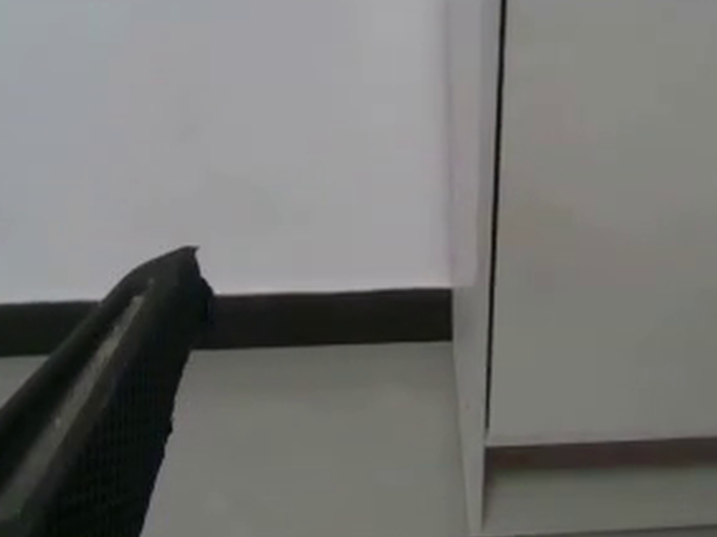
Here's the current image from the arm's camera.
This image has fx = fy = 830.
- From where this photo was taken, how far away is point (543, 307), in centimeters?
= 58
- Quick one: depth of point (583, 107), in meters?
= 0.49
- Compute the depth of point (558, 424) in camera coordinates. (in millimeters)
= 657
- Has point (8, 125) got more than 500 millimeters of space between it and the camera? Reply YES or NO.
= YES.
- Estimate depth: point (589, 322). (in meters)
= 0.59
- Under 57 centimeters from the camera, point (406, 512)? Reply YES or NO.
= NO.
